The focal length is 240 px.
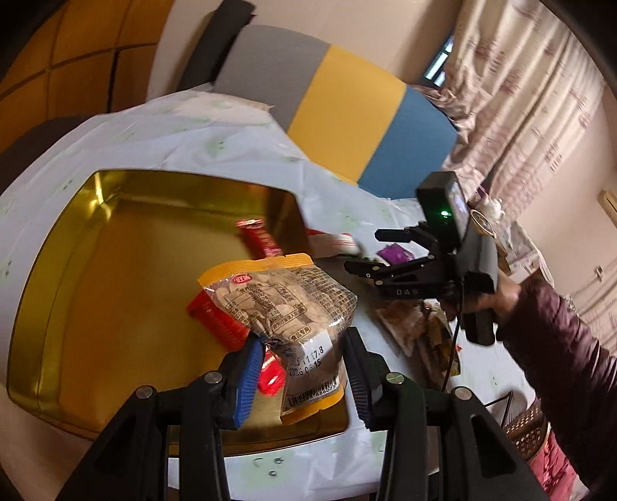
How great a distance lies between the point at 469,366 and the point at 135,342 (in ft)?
1.67

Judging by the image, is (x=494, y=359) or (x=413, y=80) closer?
(x=494, y=359)

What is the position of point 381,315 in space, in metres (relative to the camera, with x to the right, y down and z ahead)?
(0.101, 0.060, 0.291)

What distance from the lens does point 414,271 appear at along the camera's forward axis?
0.21 m

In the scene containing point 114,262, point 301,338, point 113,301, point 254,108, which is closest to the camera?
point 301,338

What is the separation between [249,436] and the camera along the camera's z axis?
0.523 ft

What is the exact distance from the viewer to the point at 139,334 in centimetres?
17.2

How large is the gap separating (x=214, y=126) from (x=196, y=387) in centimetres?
50.8

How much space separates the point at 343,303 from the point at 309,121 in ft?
3.14

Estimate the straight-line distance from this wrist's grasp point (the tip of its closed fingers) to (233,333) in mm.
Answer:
91

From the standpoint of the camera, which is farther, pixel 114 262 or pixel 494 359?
pixel 494 359

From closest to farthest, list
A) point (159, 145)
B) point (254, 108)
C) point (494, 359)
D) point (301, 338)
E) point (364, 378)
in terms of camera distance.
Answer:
point (364, 378) → point (301, 338) → point (159, 145) → point (494, 359) → point (254, 108)

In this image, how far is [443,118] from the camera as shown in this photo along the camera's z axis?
0.82 metres

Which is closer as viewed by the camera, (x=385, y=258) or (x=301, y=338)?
(x=301, y=338)

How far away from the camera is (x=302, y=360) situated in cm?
10.8

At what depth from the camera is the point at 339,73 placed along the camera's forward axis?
2.333 ft

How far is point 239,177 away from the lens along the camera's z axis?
35.6cm

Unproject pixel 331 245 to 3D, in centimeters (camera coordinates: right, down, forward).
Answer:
(3.9, -3.3, 32.5)

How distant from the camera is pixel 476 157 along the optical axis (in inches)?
40.76

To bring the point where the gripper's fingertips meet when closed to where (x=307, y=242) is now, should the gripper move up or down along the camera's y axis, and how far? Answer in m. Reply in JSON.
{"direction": "up", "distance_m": 0.063}

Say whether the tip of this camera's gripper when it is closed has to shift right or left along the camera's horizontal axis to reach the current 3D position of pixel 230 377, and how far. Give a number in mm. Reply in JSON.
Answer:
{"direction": "left", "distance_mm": 25}

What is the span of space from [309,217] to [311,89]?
759 mm

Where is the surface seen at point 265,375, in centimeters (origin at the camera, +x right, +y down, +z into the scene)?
(-3.3, 9.2, 18.9)

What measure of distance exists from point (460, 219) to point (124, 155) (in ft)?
1.59

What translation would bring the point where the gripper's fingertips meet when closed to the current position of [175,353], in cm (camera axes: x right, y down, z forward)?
(-11.3, 4.0, 4.8)

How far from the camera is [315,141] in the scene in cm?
90.4

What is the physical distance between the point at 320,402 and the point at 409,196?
1184 mm
